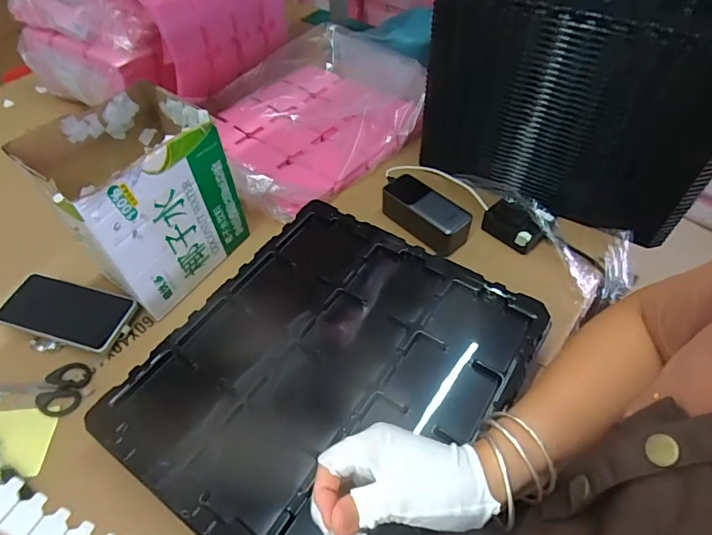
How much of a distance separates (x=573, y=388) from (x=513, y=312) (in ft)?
0.511

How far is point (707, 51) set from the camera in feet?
1.459

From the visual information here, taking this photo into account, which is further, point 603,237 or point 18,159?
point 603,237

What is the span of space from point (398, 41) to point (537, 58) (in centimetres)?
40.1

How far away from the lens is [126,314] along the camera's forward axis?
22.45 inches

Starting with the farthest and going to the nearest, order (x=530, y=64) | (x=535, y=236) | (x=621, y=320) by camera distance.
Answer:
(x=535, y=236)
(x=530, y=64)
(x=621, y=320)

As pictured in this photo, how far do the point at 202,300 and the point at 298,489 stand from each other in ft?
0.999

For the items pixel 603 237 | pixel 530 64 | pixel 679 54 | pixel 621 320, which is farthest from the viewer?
pixel 603 237

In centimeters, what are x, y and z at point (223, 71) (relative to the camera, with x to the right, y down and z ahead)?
(-24.8, -36.7, 83.7)

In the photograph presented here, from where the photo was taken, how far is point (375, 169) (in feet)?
2.448

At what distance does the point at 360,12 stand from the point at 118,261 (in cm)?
186.1

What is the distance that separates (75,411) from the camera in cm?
51.0

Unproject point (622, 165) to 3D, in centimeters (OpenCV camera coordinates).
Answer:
(32.6, -12.4, 55.3)

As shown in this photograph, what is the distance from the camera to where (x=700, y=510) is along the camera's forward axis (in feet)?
0.726

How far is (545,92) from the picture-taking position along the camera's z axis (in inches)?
22.19

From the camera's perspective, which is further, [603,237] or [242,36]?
[242,36]

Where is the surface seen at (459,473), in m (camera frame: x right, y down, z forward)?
(0.069, 0.137, 0.301)

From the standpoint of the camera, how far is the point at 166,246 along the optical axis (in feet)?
1.776

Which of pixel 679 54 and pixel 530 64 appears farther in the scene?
pixel 530 64

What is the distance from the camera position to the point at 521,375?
0.453m

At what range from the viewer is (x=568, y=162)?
0.590m

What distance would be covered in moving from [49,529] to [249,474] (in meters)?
0.151

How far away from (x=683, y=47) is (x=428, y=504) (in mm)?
494
